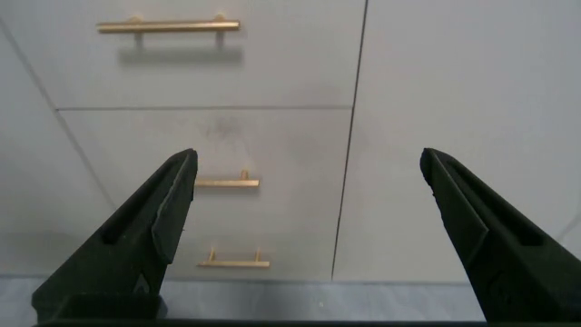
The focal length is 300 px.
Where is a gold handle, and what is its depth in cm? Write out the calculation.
Position in the image: (219, 25)
Edges: (96, 26), (240, 23)
Size in pixels = √((240 - 96)² + (26 - 23)²) = 144 px
Actual size ≈ 15.2 cm
Depth = focal length × actual size / size in pixels = 300 × 15.2 / 144 = 31.7 cm
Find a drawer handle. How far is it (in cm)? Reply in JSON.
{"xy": [257, 263], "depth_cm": 64.1}
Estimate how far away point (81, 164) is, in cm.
46.7
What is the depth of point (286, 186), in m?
0.501
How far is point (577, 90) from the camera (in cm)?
38.3
